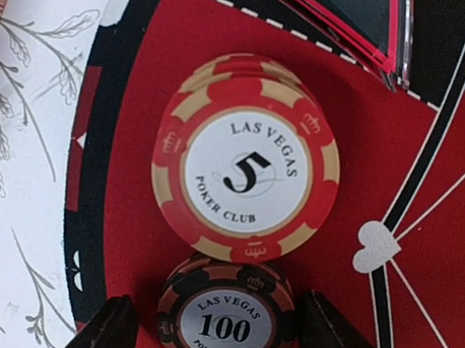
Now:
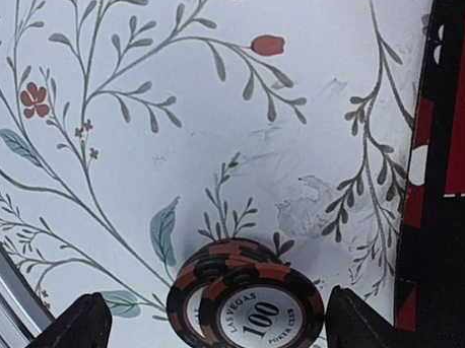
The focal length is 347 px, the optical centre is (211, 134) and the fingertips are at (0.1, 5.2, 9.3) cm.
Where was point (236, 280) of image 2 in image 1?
out of view
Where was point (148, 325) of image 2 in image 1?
out of view
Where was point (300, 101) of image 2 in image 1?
out of view
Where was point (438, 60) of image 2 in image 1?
[81, 287]
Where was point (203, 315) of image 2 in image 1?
out of view
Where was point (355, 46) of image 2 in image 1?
[14, 275]
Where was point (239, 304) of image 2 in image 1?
out of view
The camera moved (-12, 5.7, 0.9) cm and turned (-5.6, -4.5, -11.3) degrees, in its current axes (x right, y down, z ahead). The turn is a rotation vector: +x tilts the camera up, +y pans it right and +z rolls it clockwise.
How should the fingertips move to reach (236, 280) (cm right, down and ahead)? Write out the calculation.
Match in image 1: out of view, so can't triangulate
Depth ≈ 9.5 cm
Right of the camera ≈ 0.7 cm
Down from the camera ≈ 4.2 cm
Offset = (right, down, depth) − fingertips = (0.7, 4.2, 9.5) − (0.1, 5.2, 9.3) = (0.6, -1.0, 0.2) cm
Would closing now pinch that exact spot? maybe
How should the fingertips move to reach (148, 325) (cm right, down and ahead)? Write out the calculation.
Match in image 1: out of view, so can't triangulate
Depth ≈ 13.4 cm
Right of the camera ≈ -2.7 cm
Down from the camera ≈ 8.3 cm
Offset = (right, down, depth) − fingertips = (-2.7, 8.3, 13.4) − (0.1, 5.2, 9.3) = (-2.8, 3.1, 4.1) cm
Would closing now pinch that exact spot? no
